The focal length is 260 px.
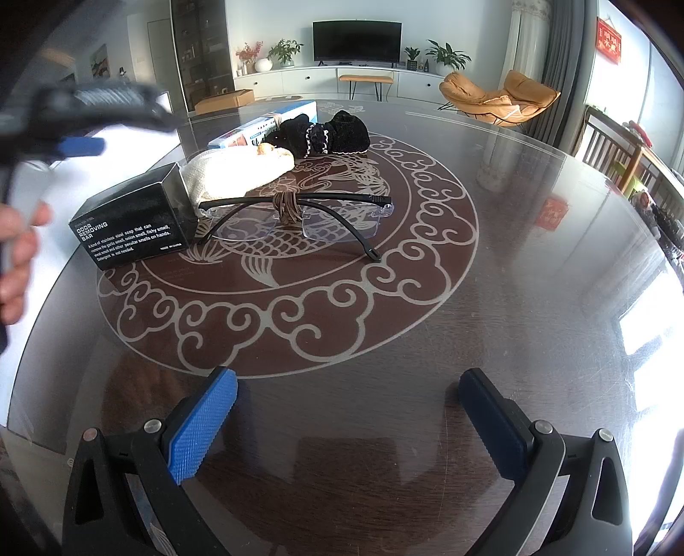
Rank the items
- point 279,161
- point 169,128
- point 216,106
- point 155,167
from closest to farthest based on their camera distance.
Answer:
point 169,128, point 279,161, point 155,167, point 216,106

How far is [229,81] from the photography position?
2155 millimetres

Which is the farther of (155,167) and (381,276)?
(155,167)

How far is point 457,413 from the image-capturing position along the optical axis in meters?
0.107

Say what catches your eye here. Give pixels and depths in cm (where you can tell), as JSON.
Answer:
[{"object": "black pouch", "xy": [329, 130], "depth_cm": 22.2}, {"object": "round glass table", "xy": [513, 299]}, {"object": "blue box", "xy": [265, 124], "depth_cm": 21.9}, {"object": "cream pouch", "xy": [240, 170], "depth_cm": 18.2}, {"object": "black box", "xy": [132, 226], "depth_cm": 13.8}]

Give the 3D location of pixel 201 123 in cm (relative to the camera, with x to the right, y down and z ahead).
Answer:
(-30.6, -35.7, 40.4)

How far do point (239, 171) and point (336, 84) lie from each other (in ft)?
9.248

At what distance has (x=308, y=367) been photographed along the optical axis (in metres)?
0.122

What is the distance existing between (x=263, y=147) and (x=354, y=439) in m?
0.238

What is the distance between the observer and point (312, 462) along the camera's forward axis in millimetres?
95

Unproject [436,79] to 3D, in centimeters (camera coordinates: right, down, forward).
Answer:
(90.5, -214.2, 185.9)

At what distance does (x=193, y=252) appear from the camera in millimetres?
170

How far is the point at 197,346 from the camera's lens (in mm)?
126

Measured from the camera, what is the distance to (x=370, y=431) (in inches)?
4.09

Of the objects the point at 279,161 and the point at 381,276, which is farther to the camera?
the point at 279,161

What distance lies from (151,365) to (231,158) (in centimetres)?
16.4

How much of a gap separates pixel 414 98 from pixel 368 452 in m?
2.932

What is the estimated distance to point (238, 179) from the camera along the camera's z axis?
18.3 centimetres
